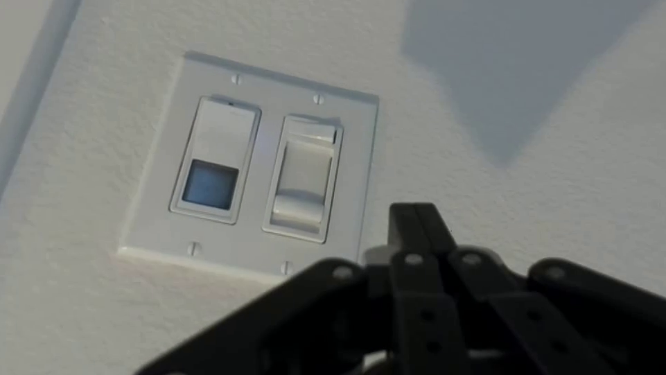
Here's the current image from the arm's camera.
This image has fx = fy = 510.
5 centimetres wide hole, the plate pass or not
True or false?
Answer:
false
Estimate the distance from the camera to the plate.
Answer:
about 26.7 centimetres
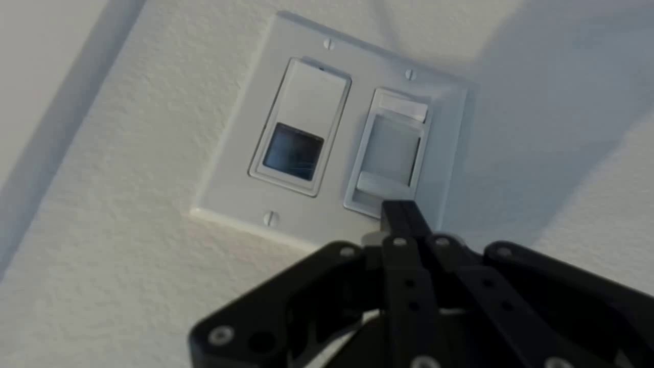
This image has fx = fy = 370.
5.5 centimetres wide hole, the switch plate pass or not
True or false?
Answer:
false
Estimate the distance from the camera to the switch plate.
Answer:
about 18.4 centimetres
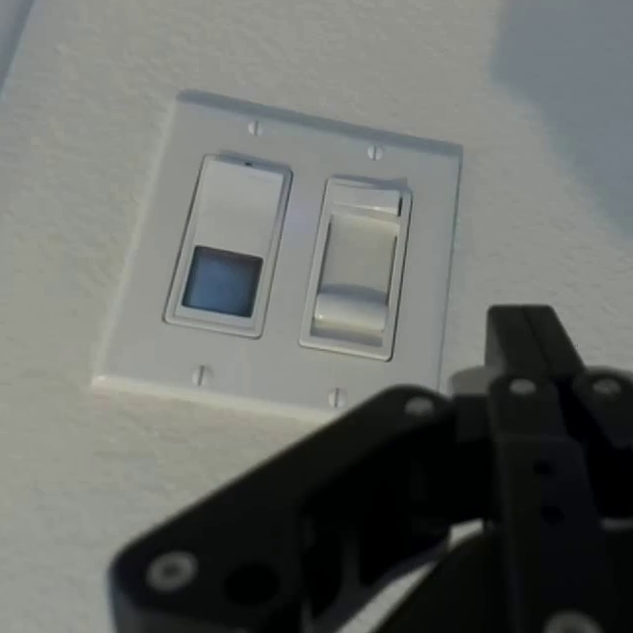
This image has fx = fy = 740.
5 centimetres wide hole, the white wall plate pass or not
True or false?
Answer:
false
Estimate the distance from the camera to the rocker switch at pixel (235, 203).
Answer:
about 26.9 centimetres
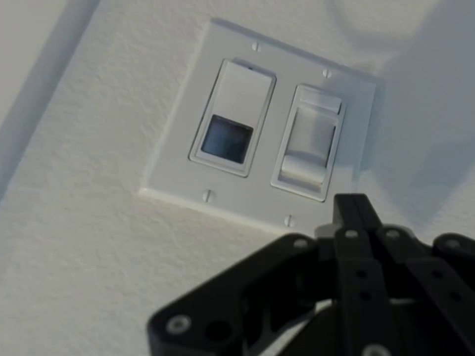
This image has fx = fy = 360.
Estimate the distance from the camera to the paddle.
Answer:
about 21.2 centimetres
